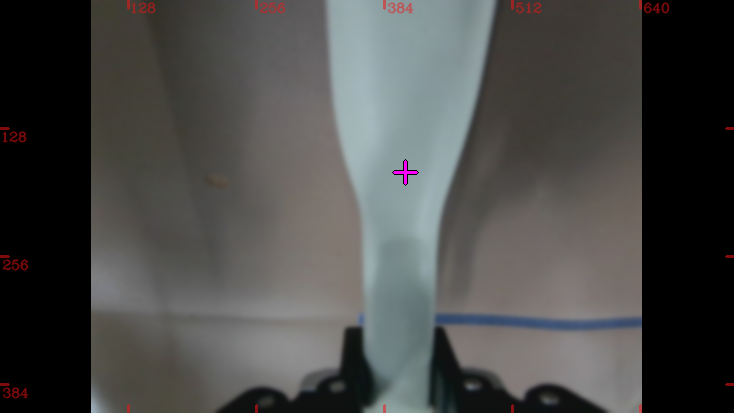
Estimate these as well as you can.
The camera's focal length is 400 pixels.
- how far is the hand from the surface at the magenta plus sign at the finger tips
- ~3.0 inches
